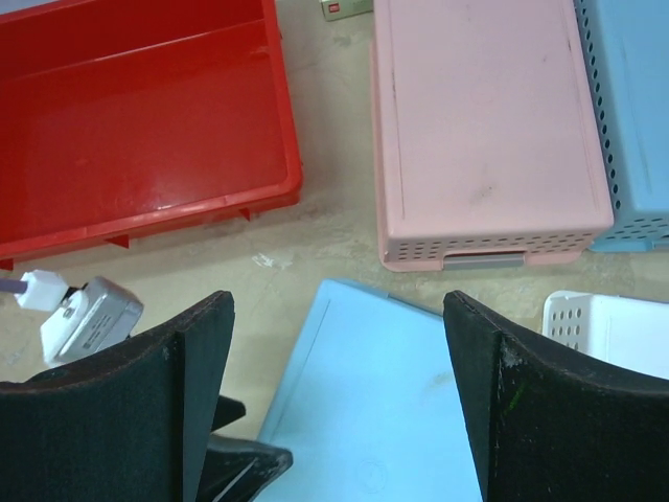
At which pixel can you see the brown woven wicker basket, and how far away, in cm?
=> Not visible.
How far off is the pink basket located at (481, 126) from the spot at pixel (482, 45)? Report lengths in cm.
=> 8.5 cm.
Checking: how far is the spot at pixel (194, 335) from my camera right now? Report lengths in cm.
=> 11.0 cm.
